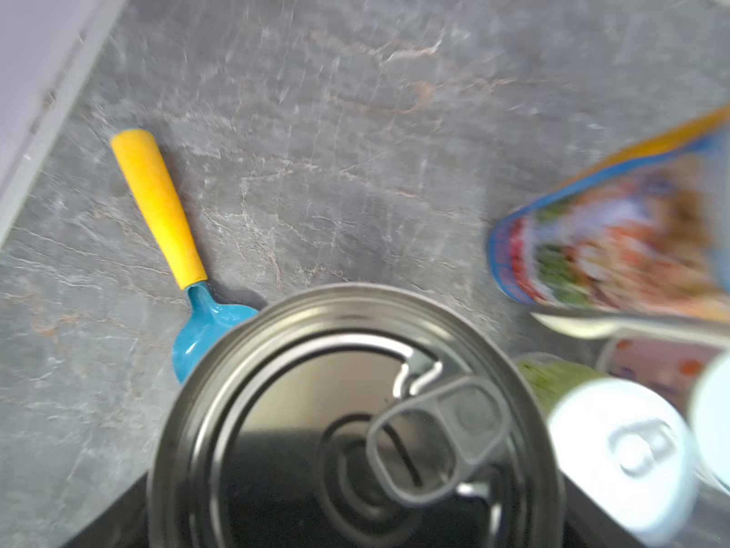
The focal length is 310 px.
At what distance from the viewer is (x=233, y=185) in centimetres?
21.0

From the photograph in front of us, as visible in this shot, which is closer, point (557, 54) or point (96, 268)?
point (96, 268)

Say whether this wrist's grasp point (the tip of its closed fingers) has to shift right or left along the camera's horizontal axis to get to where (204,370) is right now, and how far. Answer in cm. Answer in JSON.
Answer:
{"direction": "left", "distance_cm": 2.9}

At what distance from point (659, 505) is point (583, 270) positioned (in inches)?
4.71

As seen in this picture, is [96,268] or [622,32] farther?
[622,32]

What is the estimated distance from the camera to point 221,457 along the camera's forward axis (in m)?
0.066

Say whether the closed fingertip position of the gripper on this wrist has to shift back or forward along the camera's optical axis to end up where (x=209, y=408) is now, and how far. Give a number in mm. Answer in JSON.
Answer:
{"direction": "back", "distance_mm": 31}

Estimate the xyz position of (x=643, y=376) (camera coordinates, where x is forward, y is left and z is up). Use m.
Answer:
(0.187, -0.159, -0.055)

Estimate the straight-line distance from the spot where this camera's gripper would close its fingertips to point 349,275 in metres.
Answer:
0.128

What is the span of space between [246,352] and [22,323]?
25.2 centimetres

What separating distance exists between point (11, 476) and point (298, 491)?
0.275m

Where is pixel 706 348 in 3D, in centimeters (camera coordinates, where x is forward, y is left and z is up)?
(16.9, -17.4, -3.6)

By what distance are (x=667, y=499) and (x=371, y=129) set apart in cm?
25.0

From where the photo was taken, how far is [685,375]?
0.168 m

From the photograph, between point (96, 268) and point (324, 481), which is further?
point (96, 268)

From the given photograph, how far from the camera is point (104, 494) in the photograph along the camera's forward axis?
0.654ft

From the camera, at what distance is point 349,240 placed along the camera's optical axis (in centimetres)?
21.4

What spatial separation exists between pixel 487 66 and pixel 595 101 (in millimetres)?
80

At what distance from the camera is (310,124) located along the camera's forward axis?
21.5 cm

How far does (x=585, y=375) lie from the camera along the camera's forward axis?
0.169 m

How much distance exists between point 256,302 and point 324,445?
0.515ft

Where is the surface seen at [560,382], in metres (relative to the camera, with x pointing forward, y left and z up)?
(0.170, -0.103, -0.054)

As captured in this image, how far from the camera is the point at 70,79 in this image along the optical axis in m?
0.207

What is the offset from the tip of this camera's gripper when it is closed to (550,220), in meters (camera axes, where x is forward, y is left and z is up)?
(0.056, -0.094, 0.073)

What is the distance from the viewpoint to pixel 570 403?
156 mm
